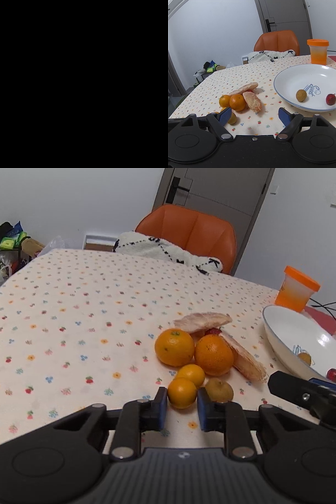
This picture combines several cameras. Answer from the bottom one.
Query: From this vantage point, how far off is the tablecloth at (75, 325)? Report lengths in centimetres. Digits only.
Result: 21.9
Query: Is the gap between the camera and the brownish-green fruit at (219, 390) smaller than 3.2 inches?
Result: nope
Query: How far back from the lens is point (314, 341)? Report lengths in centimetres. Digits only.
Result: 32.0
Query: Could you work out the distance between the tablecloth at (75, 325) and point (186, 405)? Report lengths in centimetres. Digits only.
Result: 15.5
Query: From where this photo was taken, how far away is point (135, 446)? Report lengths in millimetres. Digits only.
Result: 64
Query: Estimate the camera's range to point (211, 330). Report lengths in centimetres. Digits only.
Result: 24.7
